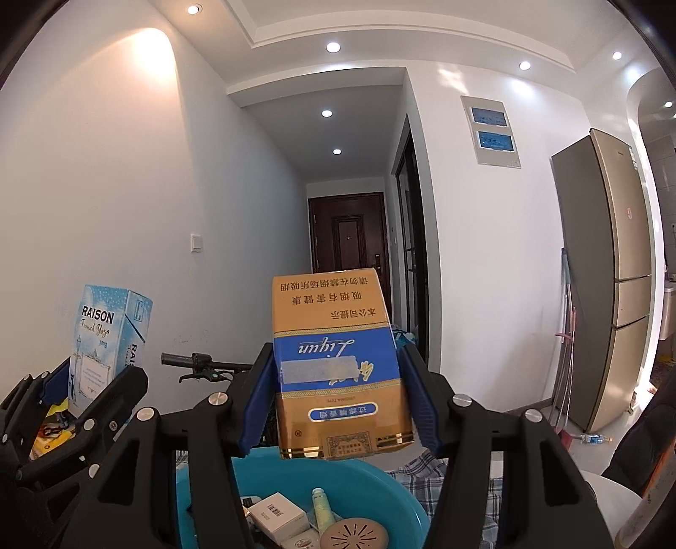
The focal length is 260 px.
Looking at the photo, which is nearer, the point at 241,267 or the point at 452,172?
the point at 452,172

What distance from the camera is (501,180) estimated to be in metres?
1.230

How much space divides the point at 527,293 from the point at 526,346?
13.55 inches

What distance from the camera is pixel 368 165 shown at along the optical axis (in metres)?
3.372

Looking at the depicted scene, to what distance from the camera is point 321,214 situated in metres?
4.085

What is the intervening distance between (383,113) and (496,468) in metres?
2.477

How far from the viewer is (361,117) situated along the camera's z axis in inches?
80.63

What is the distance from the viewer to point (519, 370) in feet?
4.278

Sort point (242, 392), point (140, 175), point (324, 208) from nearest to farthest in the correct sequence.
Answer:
point (242, 392), point (140, 175), point (324, 208)

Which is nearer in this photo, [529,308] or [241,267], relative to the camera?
[529,308]

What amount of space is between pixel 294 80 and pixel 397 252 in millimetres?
2401

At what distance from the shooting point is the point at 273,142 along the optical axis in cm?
240.9

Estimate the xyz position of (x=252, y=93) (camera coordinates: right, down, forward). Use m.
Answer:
(-0.608, -1.363, 1.435)

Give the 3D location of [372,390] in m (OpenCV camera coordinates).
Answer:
(0.014, 0.043, 0.096)

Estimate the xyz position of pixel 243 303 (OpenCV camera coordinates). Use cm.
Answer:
(-65.8, 15.2, 175.8)

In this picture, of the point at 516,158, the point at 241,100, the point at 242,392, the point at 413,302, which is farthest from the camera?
the point at 413,302

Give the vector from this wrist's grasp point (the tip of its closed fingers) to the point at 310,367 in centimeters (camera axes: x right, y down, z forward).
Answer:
(-1.2, -0.2, -2.9)

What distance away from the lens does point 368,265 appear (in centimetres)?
405.9

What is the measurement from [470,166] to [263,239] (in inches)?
67.31

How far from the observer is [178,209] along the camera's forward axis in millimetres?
1051

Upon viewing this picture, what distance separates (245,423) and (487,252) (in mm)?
1512

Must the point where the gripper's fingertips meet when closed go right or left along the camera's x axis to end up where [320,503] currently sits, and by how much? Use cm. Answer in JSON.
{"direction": "left", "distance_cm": 2.4}

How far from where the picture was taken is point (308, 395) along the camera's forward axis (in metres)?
0.095

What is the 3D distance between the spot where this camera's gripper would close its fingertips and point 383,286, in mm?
3983

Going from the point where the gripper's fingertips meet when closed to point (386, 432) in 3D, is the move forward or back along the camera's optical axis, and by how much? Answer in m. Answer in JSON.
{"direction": "back", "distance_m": 0.041}

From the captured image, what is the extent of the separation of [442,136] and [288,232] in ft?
6.779

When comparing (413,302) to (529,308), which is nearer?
(529,308)
